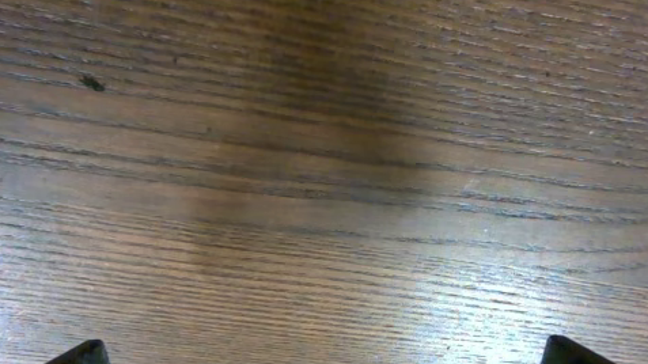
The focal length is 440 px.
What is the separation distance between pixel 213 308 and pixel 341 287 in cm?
3.6

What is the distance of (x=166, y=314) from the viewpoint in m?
0.121

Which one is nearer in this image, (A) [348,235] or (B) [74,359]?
(B) [74,359]

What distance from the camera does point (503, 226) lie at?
122 mm

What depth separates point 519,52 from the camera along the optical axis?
4.24 inches

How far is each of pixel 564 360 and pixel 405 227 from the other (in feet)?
0.162

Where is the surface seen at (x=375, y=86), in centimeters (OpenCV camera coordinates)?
(1.2, -2.3, 10.7)

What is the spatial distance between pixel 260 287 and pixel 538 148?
8.4 centimetres

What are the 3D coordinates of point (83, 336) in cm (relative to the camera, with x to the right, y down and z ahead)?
(-6.7, 4.3, 12.1)

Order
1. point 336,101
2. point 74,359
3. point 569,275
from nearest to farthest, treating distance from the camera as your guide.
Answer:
1. point 74,359
2. point 336,101
3. point 569,275

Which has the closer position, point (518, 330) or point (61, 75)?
point (61, 75)

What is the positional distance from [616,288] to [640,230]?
20mm

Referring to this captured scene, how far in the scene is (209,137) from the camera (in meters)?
0.107

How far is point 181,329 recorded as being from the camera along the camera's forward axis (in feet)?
0.405

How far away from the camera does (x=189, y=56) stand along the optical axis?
101 mm

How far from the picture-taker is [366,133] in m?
0.111

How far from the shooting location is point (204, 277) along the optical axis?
0.119 meters

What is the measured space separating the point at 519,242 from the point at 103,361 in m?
0.110

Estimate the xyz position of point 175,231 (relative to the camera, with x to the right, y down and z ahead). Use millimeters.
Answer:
(-38, 13, 114)

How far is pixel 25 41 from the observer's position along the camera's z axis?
97mm

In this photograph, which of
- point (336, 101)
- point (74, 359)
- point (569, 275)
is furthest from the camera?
point (569, 275)

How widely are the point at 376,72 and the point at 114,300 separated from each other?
0.300 ft

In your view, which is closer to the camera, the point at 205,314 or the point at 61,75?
the point at 61,75
